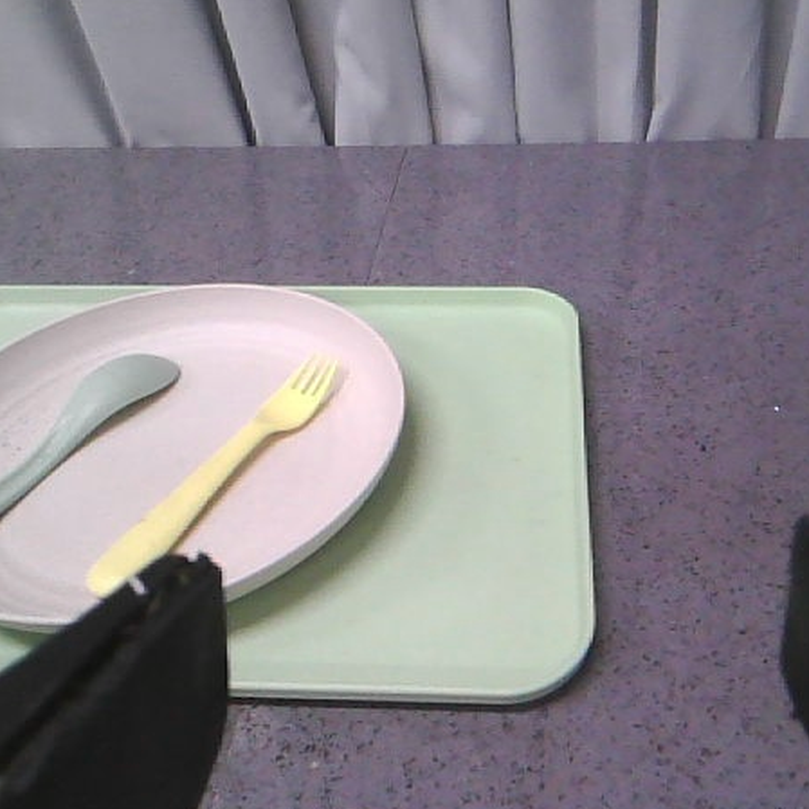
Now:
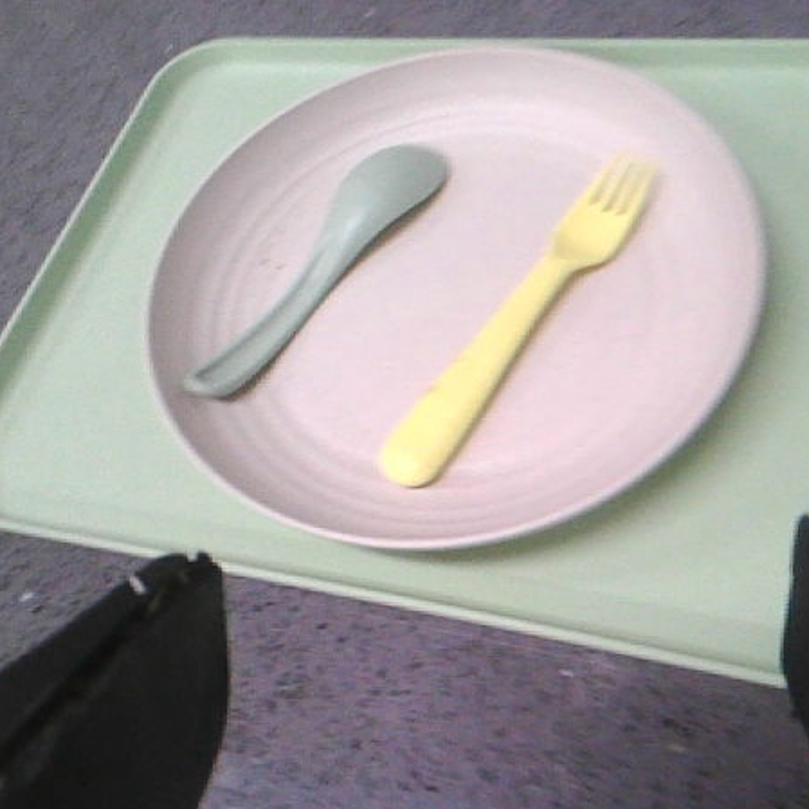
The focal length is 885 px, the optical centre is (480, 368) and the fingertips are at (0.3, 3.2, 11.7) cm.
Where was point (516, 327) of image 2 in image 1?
[218, 473]
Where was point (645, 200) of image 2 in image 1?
[333, 386]
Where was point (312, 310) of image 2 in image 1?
[43, 476]
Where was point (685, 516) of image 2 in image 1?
[339, 598]
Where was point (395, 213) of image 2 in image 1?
[129, 400]
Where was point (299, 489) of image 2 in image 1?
[8, 608]
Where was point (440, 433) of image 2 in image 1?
[142, 553]
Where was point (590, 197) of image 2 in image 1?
[290, 384]
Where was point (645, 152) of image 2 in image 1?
[337, 355]
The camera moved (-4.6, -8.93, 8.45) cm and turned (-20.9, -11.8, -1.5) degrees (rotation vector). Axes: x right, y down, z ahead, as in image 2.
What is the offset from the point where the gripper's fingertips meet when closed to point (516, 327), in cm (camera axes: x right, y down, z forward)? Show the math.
In image 1: (218, 473)
Lens distortion: small
With the camera's turn undone = (218, 473) rotated by (20.9, 11.8, 1.5) degrees = (407, 142)
Disparity in y = 142 − 327 = -185 px
Pixels from centre = 142 − 368 = -226 px
Depth = (focal length × move down − pixels from centre × move ahead) / disparity = (885 × (-8.93) − (-226) × 8.45) / (-185) = (-7903.05 − (-1909.7)) / (-185) = -5993.35 / (-185) = 32.4 cm
Right of the camera = (x − centre x) × depth / focal length = (516 − 480) × 32.4 / 885 = 1.3 cm
Down from the camera = (y − centre y) × depth / focal length = (327 − 368) × 32.4 / 885 = -1.5 cm
From the fingertips = (right, down, depth) − fingertips = (1.3, -1.5, 32.4) − (0.3, 3.2, 11.7) = (1.0, -4.7, 20.7) cm
Between the fingers? no
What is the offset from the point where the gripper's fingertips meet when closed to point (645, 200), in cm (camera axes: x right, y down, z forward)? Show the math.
In image 1: (333, 386)
Lens distortion: small
With the camera's turn undone = (333, 386) rotated by (20.9, 11.8, 1.5) degrees = (519, 50)
Disparity in y = 50 − 200 = -150 px
Pixels from centre = 50 − 368 = -318 px
Depth = (focal length × move down − pixels from centre × move ahead) / disparity = (885 × (-8.93) − (-318) × 8.45) / (-150) = (-7903.05 − (-2687.1)) / (-150) = -5215.95 / (-150) = 34.8 cm
Right of the camera = (x − centre x) × depth / focal length = (645 − 480) × 34.8 / 885 = 6.5 cm
Down from the camera = (y − centre y) × depth / focal length = (200 − 368) × 34.8 / 885 = -6.6 cm
From the fingertips = (right, down, depth) − fingertips = (6.5, -6.6, 34.8) − (0.3, 3.2, 11.7) = (6.2, -9.8, 23.1) cm
Between the fingers? no
